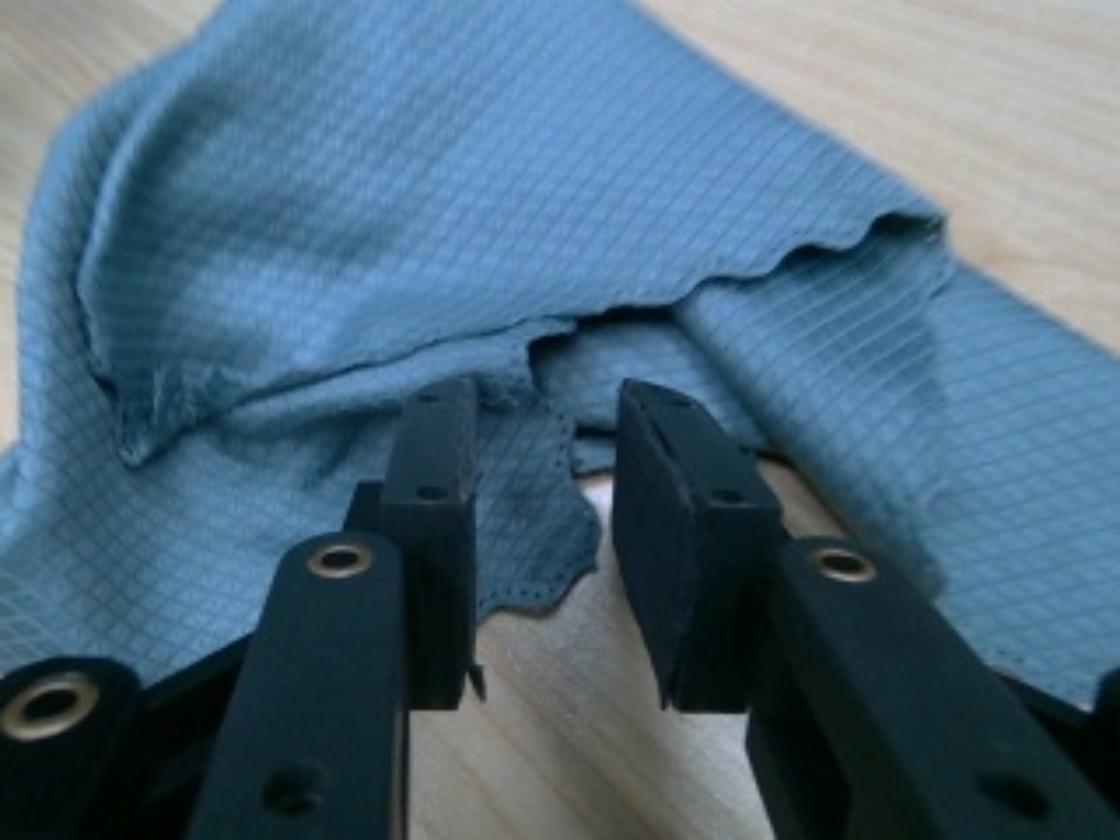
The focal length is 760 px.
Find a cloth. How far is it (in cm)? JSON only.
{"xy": [390, 197], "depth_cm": 11.0}
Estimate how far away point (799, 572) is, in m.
0.06
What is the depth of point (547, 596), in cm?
10.4
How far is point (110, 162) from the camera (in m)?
0.10
